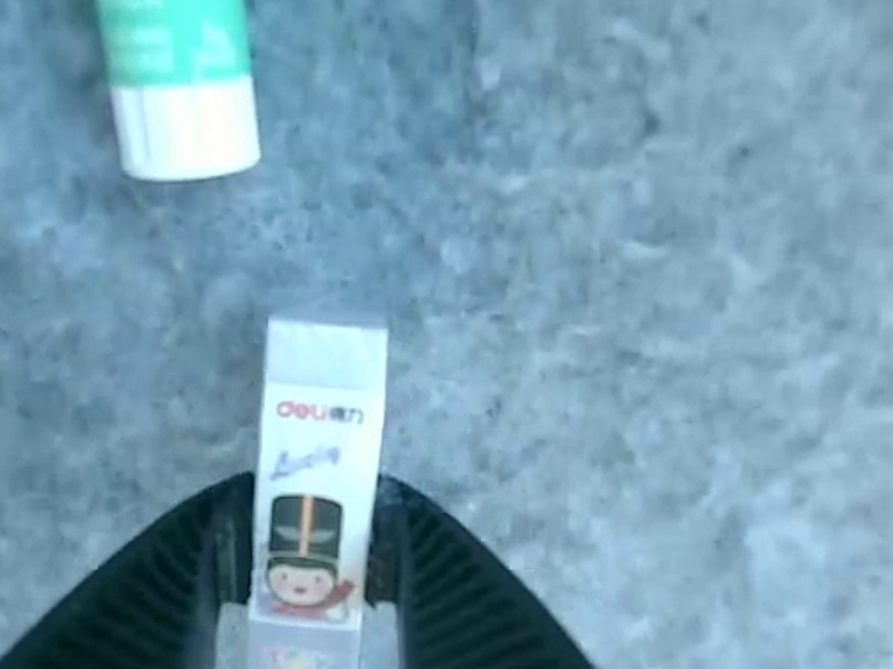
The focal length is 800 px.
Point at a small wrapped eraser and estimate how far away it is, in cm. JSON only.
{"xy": [315, 504], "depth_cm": 11.9}
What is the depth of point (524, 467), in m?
0.150
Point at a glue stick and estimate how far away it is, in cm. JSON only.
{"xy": [164, 39], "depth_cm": 10.6}
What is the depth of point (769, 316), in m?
0.137
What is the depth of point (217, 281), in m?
0.136
